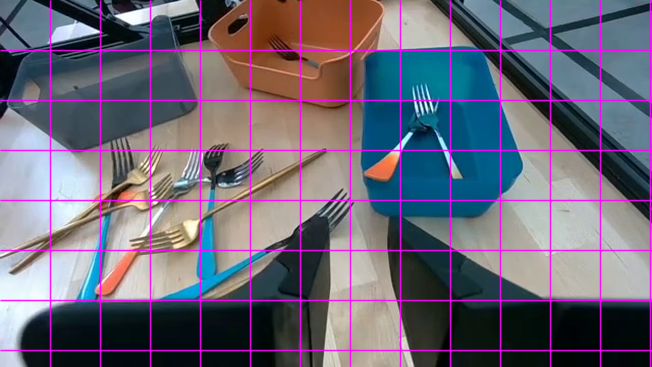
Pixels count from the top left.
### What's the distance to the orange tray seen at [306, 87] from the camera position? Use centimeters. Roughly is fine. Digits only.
40

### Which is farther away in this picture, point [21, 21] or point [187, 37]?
point [21, 21]

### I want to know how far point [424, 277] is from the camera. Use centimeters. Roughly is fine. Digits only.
7

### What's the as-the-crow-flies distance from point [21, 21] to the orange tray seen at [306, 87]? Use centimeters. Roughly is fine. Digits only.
304

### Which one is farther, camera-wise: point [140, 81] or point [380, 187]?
point [140, 81]

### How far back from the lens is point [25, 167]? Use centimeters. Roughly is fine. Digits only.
42

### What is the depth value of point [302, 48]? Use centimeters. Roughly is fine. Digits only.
51

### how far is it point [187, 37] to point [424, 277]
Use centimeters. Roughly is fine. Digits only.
62

